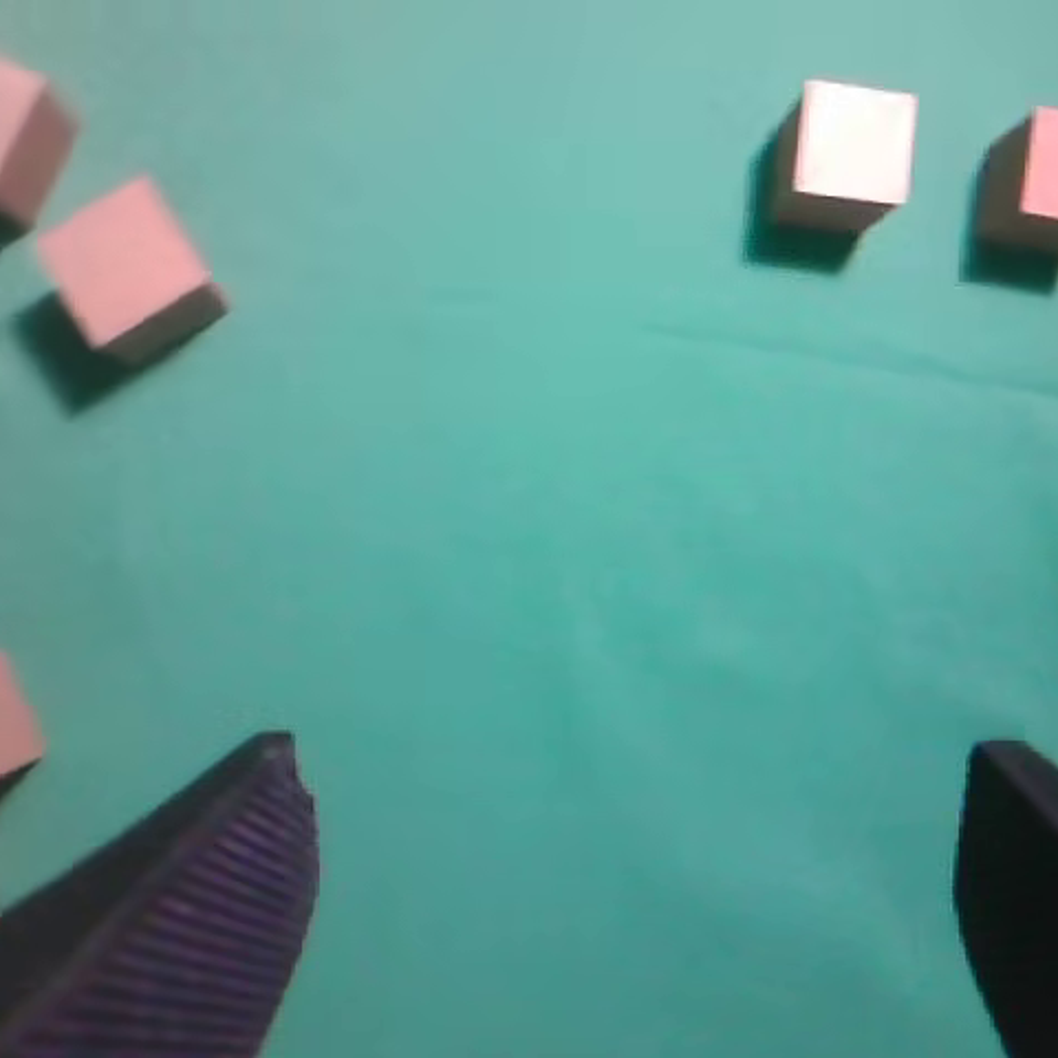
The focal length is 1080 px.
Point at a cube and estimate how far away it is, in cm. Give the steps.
Location: (135, 285)
Endpoints: (68, 313), (189, 240)
Span in the image = sqrt((189 - 68)^2 + (313 - 240)^2) = 141 px
Actual span ≈ 3.4 cm
Depth = focal length * actual span / span in the image = 1080 * 3.4 / 141 = 26.0 cm
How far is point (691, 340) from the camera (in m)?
0.32
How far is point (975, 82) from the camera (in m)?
0.34
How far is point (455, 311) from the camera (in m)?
0.31
